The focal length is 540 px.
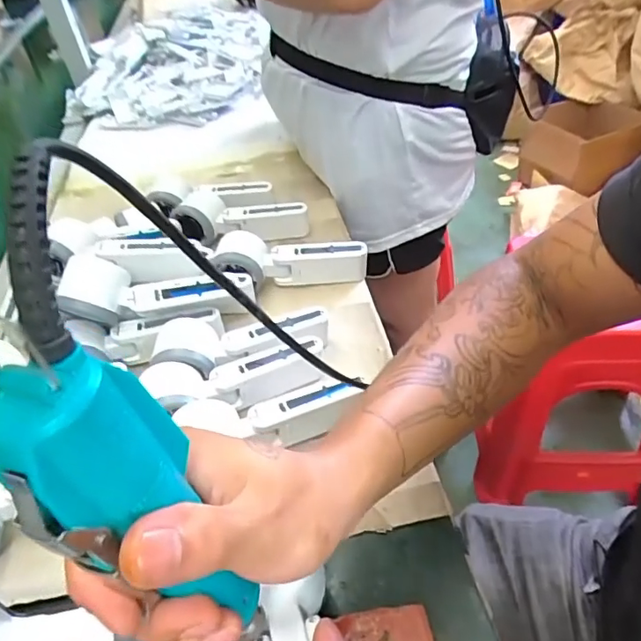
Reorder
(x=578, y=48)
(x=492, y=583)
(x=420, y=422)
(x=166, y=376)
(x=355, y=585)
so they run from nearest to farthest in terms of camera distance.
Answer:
(x=420, y=422) < (x=355, y=585) < (x=166, y=376) < (x=492, y=583) < (x=578, y=48)

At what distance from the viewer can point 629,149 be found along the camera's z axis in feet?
6.056

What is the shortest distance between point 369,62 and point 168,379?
0.416m

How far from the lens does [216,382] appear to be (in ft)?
1.503

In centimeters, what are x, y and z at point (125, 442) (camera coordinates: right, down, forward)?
(-6.1, 3.8, 16.8)

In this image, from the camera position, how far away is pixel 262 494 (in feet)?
0.708

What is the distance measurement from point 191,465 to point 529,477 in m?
1.000

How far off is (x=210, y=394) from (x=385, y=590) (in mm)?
205

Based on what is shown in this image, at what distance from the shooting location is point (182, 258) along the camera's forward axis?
53.9cm

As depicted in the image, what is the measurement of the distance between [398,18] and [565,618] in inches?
24.19

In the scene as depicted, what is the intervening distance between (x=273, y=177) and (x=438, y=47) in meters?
0.301

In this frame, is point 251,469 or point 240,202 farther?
point 240,202

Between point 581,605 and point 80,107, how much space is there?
1.116m

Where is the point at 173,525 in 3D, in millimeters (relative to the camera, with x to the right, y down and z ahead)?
(-48, 66, 173)

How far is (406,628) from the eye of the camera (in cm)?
30.8

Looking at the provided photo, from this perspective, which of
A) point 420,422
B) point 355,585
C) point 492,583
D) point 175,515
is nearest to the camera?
point 175,515

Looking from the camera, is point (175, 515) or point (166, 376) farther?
point (166, 376)

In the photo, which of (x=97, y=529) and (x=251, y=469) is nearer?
(x=97, y=529)

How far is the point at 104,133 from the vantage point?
100.6cm

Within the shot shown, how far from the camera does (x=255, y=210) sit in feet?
2.169

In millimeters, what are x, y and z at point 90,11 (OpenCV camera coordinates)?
(-1032, -1384, 2406)

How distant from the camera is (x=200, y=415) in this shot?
0.433 meters

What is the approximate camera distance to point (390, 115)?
0.660 metres
